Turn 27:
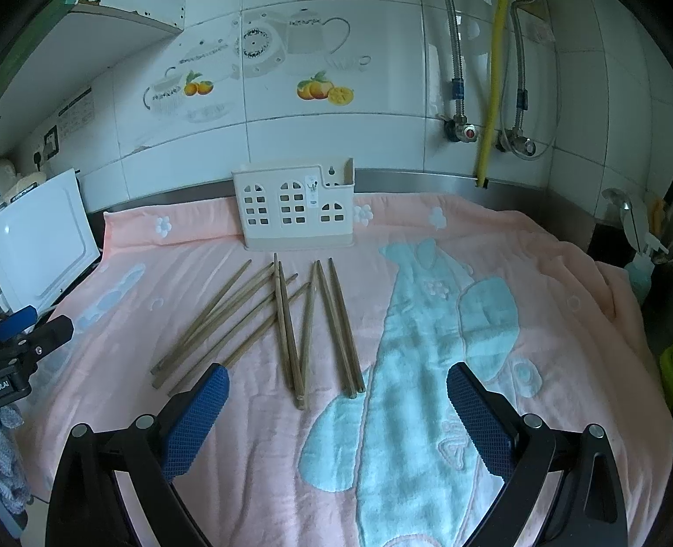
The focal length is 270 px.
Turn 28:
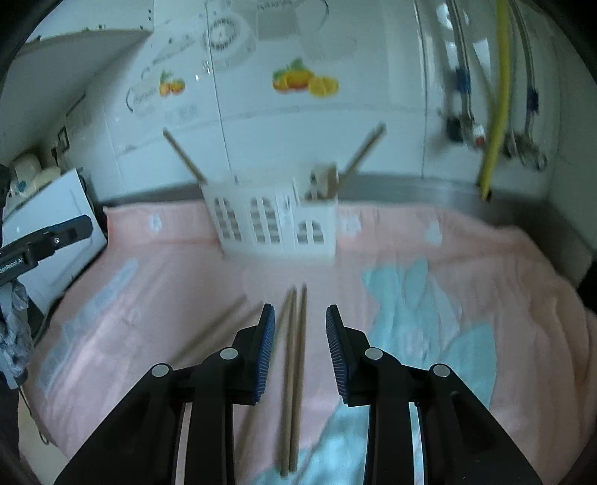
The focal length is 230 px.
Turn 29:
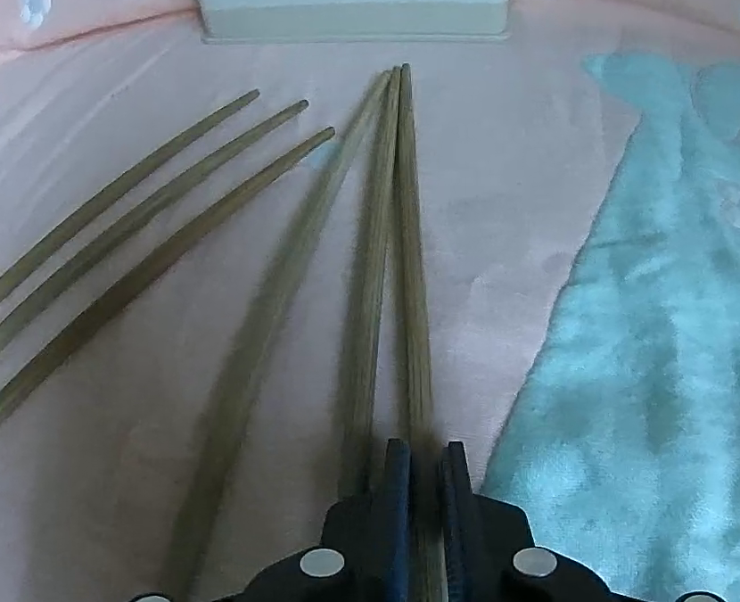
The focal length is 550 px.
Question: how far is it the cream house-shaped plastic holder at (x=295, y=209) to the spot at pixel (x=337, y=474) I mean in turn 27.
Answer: Around 36.7 cm, point to point.

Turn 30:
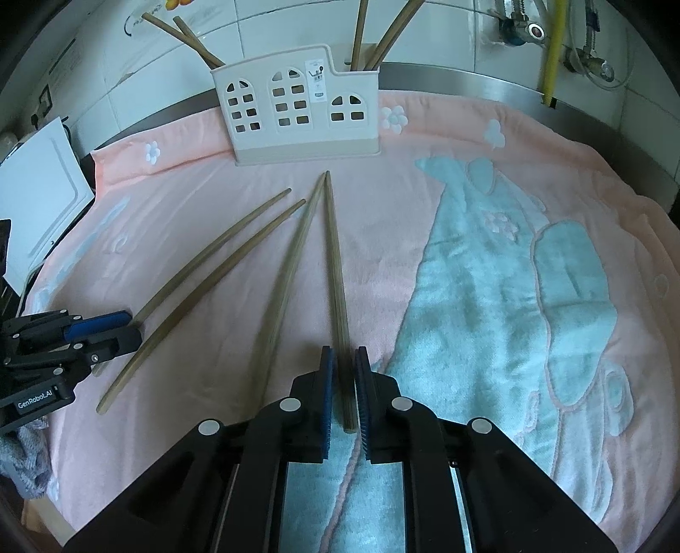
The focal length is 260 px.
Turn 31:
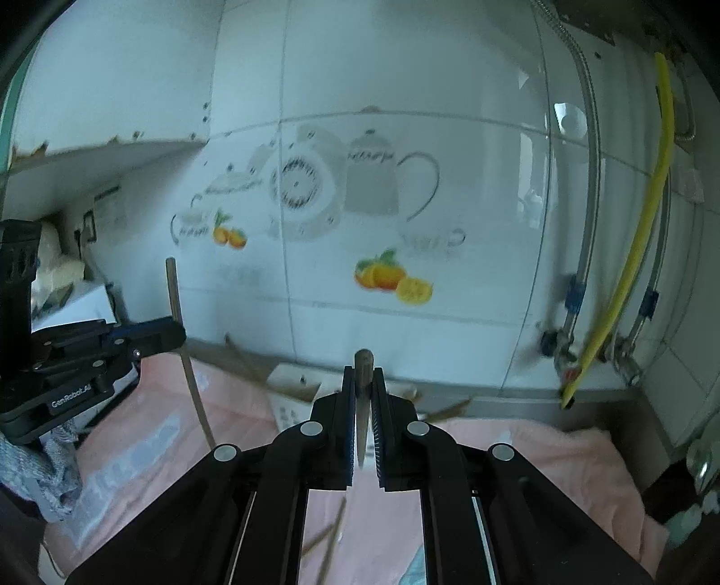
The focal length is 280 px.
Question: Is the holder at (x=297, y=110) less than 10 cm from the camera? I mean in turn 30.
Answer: no

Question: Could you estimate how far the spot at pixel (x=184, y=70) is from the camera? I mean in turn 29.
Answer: Roughly 29.1 cm from the viewpoint.

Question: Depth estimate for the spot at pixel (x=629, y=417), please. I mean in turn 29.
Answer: Approximately 12.6 cm.

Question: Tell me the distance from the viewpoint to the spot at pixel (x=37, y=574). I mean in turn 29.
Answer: The camera is 11.6 cm from the spot at pixel (x=37, y=574).

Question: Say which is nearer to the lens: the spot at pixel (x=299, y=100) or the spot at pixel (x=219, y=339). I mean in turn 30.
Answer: The spot at pixel (x=219, y=339).

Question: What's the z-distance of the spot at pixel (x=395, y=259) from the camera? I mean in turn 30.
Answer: Close to 17.1 cm.

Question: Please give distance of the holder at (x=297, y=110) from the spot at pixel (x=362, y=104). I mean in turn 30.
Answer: About 7.3 cm, straight-line.

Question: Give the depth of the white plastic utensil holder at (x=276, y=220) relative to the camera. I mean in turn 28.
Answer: That's 30.9 cm.

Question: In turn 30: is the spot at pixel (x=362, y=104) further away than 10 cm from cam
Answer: yes

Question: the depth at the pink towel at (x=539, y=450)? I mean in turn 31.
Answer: About 34.0 cm.

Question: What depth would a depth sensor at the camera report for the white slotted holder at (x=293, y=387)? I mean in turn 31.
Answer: Approximately 38.6 cm.

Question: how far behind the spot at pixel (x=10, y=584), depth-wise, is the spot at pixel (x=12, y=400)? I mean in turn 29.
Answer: 4.0 cm farther.

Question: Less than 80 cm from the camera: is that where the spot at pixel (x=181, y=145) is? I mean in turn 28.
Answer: yes

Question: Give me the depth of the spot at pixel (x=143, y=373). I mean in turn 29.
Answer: The spot at pixel (x=143, y=373) sits about 15.5 cm away.

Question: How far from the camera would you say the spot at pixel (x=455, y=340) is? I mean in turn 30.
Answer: Maybe 12.7 cm.

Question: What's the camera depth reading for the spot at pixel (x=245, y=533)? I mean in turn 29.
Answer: Roughly 12.1 cm from the viewpoint.

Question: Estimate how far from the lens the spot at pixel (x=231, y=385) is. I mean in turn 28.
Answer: Looks like 6.2 cm.

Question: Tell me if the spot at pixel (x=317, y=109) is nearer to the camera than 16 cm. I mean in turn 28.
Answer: no

